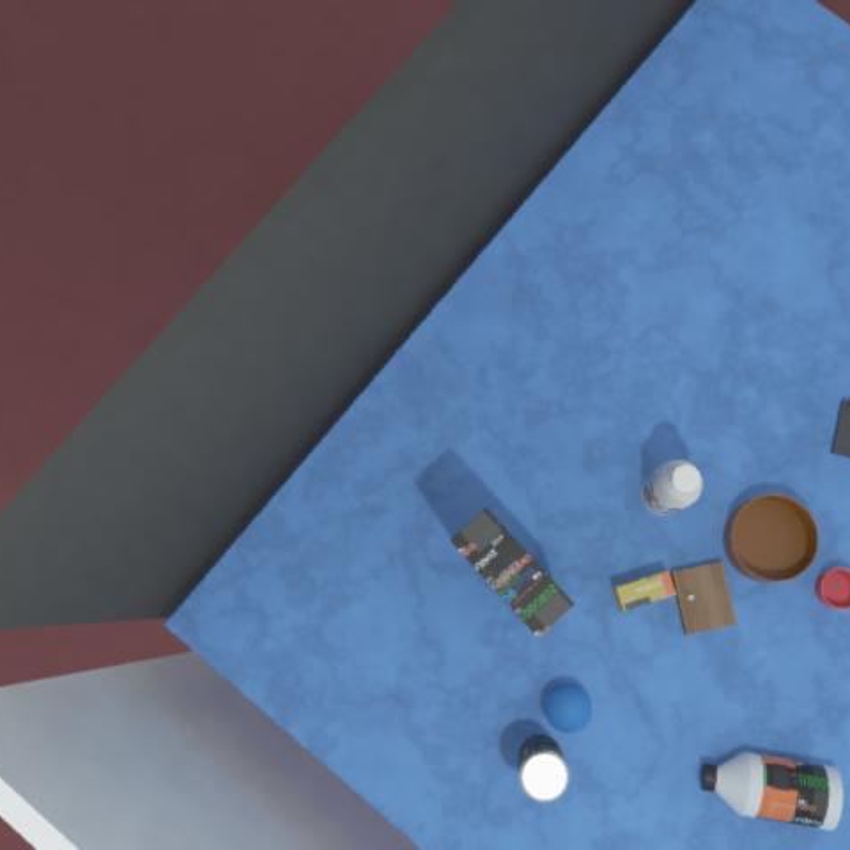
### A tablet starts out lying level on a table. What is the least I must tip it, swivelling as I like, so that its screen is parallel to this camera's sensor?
Around 11 deg

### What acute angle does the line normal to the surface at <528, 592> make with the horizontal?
Around 90 deg

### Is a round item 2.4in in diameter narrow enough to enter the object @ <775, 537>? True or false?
True

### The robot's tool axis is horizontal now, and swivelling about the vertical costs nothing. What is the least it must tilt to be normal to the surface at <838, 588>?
Around 89 deg

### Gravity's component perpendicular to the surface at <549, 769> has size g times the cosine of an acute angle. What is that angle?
Around 0 deg

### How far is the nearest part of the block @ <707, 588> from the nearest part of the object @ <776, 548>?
Around 0.4in

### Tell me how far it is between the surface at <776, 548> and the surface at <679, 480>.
Around 8.7in

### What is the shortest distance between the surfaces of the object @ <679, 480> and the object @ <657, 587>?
Around 2.7in

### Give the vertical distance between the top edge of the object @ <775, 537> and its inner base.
Around 1.7in

